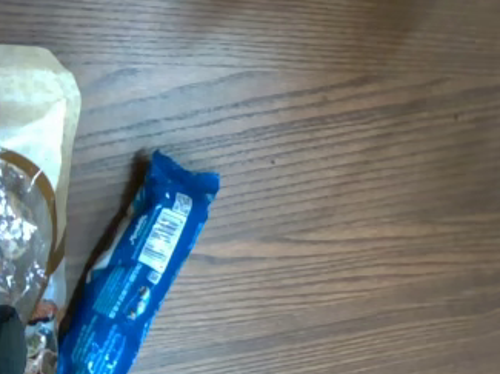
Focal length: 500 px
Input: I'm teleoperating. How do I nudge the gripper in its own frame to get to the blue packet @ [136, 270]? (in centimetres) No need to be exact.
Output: Left by 8 centimetres; down by 11 centimetres; forward by 16 centimetres.
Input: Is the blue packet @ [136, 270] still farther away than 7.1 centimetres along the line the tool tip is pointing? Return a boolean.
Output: True
